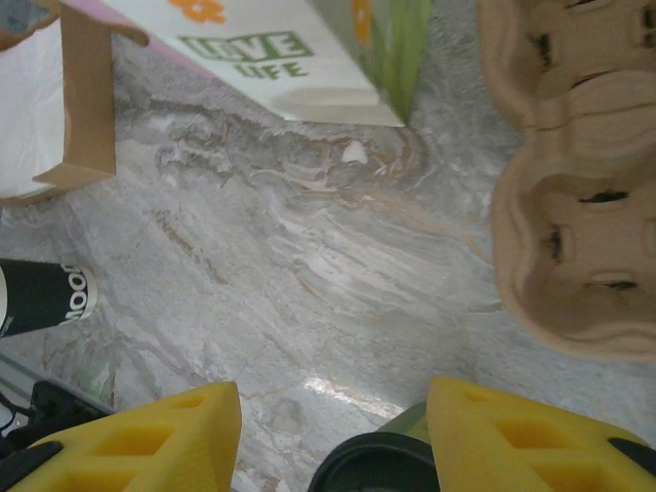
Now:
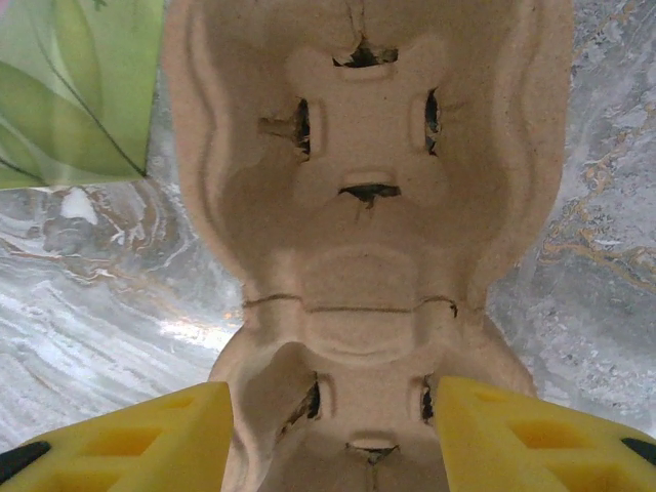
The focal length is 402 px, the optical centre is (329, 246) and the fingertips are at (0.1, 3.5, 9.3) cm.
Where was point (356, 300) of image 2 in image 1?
[613, 105]
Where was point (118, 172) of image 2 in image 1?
[389, 119]
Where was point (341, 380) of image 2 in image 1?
[580, 228]
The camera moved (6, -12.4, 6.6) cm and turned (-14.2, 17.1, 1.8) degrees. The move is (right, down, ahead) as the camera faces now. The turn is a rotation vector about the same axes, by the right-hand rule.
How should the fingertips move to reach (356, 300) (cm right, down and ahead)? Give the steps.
Same point in image 1: (613, 105)
Lens distortion: small
Without the rotation = (613, 105) rotated by (14.2, -17.1, -1.8) degrees = (476, 5)
Parallax in y = 5 - 300 = -295 px
Pixels from centre = 5 - 246 = -241 px
Depth = (focal length * move down - pixels from centre * move ahead) / parallax = (402 * (-12.4) - (-241) * 6.6) / (-295) = (-4984.8 - (-1590.6)) / (-295) = -3394.2 / (-295) = 11.5 cm
Right of the camera = (x - centre x) * depth / focal length = (356 - 329) * 11.5 / 402 = 0.8 cm
Down from the camera = (y - centre y) * depth / focal length = (300 - 246) * 11.5 / 402 = 1.5 cm
From the fingertips = (right, down, depth) - fingertips = (0.8, 1.5, 11.5) - (0.1, 3.5, 9.3) = (0.7, -2.0, 2.2) cm
Would closing now pinch that exact spot? no
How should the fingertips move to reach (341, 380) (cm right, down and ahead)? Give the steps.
Same point in image 1: (580, 228)
Lens distortion: small
Without the rotation = (580, 228) rotated by (14.2, -17.1, -1.8) degrees = (440, 128)
Parallax in y = 128 - 380 = -252 px
Pixels from centre = 128 - 246 = -118 px
Depth = (focal length * move down - pixels from centre * move ahead) / parallax = (402 * (-12.4) - (-118) * 6.6) / (-252) = (-4984.8 - (-778.8)) / (-252) = -4206 / (-252) = 16.7 cm
Right of the camera = (x - centre x) * depth / focal length = (341 - 329) * 16.7 / 402 = 0.5 cm
Down from the camera = (y - centre y) * depth / focal length = (380 - 246) * 16.7 / 402 = 5.6 cm
From the fingertips = (right, down, depth) - fingertips = (0.5, 5.6, 16.7) - (0.1, 3.5, 9.3) = (0.4, 2.1, 7.4) cm
Would closing now pinch that exact spot? no
